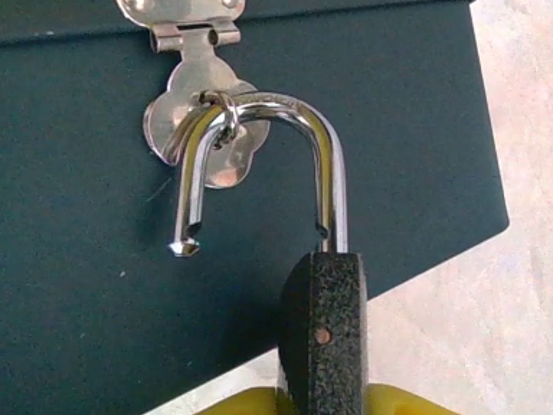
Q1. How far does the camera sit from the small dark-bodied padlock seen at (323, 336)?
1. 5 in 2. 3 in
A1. 2. 3 in

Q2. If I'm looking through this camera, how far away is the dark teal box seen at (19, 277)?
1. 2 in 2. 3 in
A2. 2. 3 in

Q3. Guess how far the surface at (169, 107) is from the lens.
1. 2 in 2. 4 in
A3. 2. 4 in

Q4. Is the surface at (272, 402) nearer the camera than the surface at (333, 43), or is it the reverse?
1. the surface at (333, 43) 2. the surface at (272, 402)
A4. 2. the surface at (272, 402)

